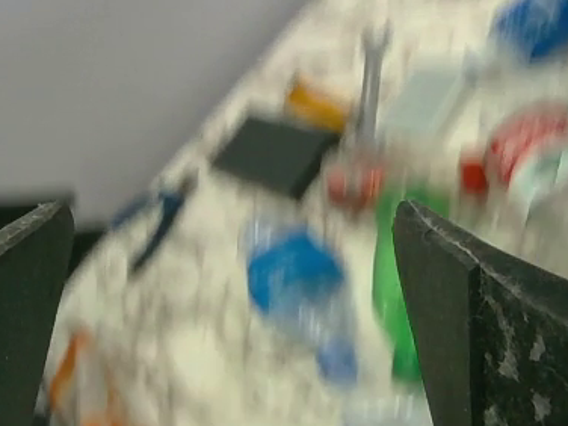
Q1. From the camera's view, to reach the green bottle at pixel (x=388, y=298), which way must the red label at pixel (x=532, y=126) travel horizontally?
A. left
B. right
A1. A

Q2. The red label at pixel (x=532, y=126) doesn't move. Which direction in the frame, up or down, does the green bottle at pixel (x=388, y=298) have to travel to reach it?
A. up
B. down
A2. A

